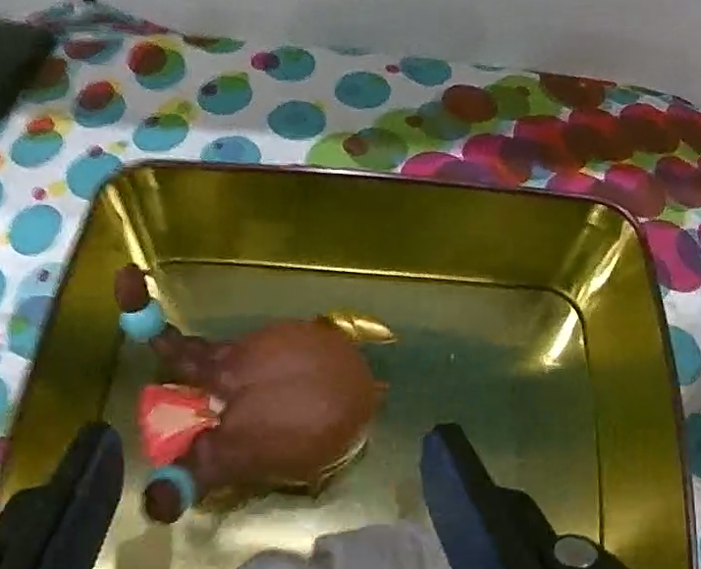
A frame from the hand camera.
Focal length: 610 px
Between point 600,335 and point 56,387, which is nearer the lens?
Point 56,387.
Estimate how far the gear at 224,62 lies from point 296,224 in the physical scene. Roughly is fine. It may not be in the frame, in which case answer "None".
None
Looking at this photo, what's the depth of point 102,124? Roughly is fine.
24 centimeters.
